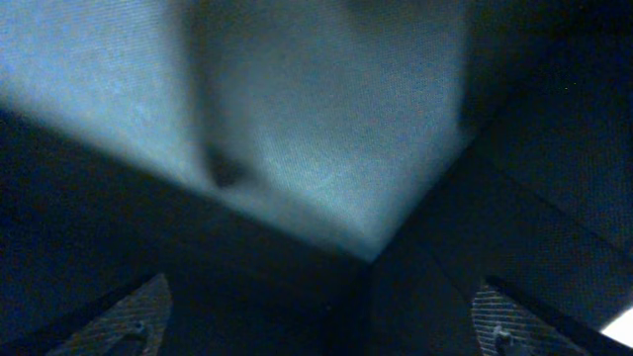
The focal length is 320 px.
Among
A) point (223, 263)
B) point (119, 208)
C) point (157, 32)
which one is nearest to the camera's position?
point (157, 32)

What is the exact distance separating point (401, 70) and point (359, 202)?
58 mm

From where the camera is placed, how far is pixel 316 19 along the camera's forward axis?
109 mm

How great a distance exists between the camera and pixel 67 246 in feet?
0.428

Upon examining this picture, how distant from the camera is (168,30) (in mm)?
103

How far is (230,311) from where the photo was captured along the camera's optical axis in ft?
0.506

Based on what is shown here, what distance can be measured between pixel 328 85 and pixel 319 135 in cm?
2.0

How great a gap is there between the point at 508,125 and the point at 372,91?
0.185 ft

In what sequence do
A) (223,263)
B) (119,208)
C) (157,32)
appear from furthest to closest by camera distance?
1. (223,263)
2. (119,208)
3. (157,32)

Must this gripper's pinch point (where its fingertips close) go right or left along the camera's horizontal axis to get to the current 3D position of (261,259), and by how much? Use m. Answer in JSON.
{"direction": "left", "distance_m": 0.026}

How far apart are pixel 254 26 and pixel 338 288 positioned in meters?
0.128

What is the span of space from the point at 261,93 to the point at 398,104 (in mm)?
53

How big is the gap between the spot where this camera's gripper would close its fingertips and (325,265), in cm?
6.4

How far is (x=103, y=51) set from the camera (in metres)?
0.103

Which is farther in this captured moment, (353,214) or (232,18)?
(353,214)

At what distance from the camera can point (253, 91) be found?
117mm

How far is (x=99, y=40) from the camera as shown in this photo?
0.101 m

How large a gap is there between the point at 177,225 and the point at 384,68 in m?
0.106

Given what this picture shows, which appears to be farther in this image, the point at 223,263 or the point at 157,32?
the point at 223,263

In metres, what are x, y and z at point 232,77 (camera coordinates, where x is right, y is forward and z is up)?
(-0.030, 0.113, 0.036)

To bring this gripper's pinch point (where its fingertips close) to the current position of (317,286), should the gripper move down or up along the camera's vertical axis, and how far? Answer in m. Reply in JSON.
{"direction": "down", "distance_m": 0.021}

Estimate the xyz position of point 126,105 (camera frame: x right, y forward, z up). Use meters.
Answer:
(-0.067, 0.111, 0.026)

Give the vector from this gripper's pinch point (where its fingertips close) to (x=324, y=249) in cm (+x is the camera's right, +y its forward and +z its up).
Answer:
(0.4, 5.9, -0.1)

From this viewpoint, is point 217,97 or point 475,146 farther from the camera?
point 475,146

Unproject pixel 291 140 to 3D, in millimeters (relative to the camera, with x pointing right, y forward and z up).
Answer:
(-11, 127, 15)

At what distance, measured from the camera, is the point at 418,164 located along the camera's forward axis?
0.465ft

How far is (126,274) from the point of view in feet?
0.451
